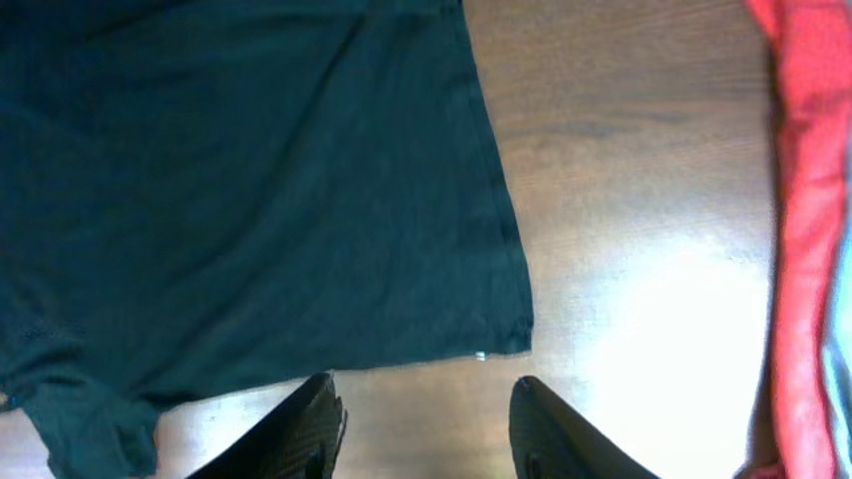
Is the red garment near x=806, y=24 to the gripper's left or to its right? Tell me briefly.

Hmm, right.

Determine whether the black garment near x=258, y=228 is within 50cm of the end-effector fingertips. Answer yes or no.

Yes

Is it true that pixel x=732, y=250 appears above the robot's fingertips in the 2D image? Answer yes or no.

Yes.

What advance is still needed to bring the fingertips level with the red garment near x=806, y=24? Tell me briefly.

Roughly 23cm ahead of the tips.

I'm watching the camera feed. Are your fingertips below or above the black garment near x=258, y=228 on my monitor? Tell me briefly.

In the photo, the fingertips are below the black garment near x=258, y=228.

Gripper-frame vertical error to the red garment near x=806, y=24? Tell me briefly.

Just 8cm up.

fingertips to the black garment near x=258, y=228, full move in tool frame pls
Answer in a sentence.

You'd move 14cm left, 7cm down and 25cm forward.

